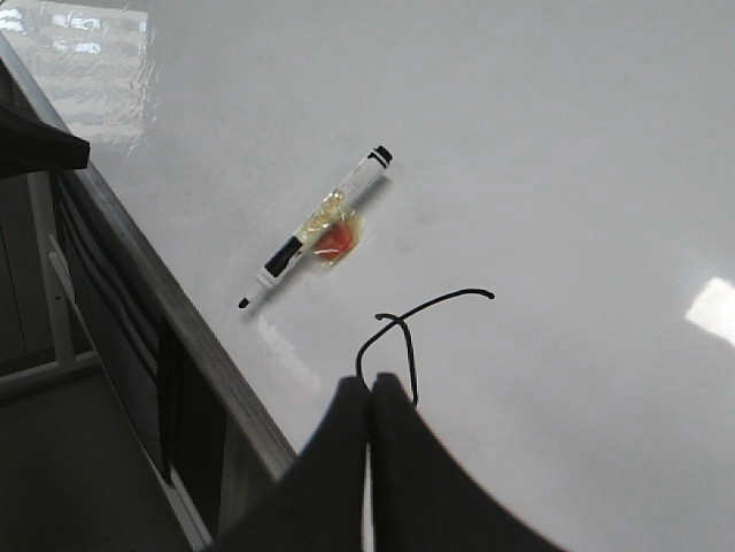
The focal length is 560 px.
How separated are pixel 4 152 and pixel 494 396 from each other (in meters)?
0.347

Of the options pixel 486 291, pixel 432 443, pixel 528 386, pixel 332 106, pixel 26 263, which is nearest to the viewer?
pixel 432 443

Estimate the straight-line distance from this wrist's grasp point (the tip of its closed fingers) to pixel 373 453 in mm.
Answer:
26

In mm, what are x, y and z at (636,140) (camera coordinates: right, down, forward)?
(154, -72, 330)

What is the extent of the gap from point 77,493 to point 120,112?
0.904 m

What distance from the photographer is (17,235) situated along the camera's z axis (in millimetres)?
1062

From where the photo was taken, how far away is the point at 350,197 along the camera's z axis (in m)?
0.385

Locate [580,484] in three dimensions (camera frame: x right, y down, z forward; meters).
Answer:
(0.099, 0.104, 0.268)

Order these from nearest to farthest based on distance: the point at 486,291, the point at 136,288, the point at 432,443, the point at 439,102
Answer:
1. the point at 432,443
2. the point at 486,291
3. the point at 439,102
4. the point at 136,288

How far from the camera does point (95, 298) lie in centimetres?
77.9

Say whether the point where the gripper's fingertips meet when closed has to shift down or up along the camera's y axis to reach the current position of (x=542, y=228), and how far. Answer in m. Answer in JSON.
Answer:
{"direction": "up", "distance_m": 0.053}

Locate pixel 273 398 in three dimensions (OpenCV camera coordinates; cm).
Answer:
(-6.0, 8.2, 34.2)

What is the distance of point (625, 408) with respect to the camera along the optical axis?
274 mm

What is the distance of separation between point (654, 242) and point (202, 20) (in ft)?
1.518

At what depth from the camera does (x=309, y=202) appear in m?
0.399

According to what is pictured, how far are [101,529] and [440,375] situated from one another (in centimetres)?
103.4

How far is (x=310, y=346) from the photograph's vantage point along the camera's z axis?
1.149 feet

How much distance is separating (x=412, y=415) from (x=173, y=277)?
36.4cm

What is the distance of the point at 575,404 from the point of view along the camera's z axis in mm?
283

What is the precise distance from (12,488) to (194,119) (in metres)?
1.035

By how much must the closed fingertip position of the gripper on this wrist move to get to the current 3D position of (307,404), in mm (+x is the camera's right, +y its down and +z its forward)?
(-39, 51, 217)

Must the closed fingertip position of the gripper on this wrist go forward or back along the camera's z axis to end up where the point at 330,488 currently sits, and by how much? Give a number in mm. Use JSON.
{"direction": "back", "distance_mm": 44}

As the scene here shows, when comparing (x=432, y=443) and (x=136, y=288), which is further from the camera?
(x=136, y=288)

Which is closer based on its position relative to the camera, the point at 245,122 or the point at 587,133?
the point at 587,133

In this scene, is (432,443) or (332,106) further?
(332,106)

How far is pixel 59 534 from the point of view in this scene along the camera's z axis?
1.067m

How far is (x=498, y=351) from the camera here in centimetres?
30.7
